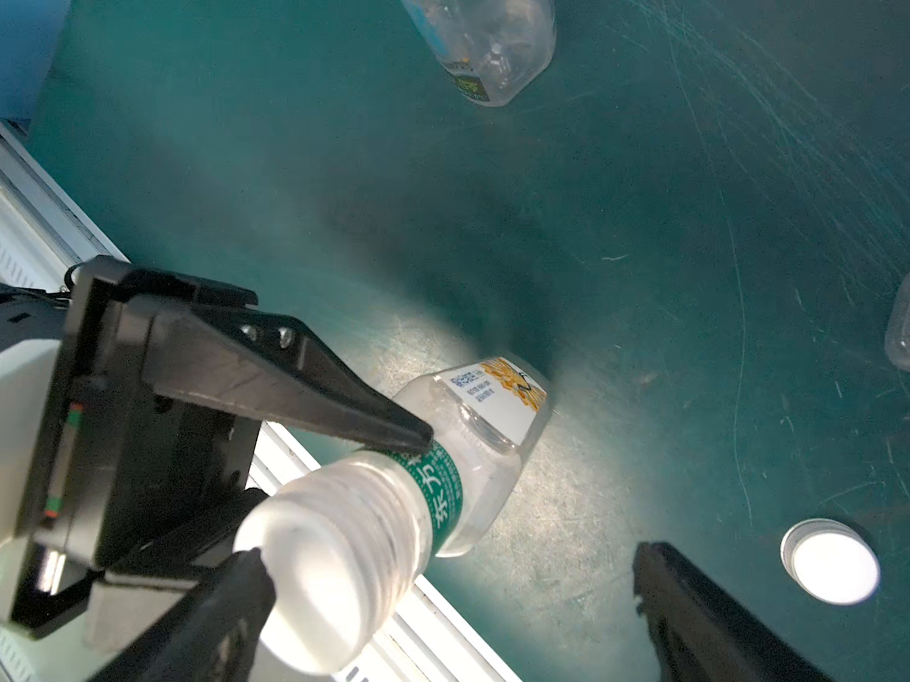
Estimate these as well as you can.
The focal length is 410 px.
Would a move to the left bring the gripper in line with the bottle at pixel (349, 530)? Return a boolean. True
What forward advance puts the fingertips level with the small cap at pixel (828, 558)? 9.3 cm
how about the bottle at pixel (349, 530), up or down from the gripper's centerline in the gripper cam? Up
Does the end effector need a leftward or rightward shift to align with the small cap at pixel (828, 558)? Right
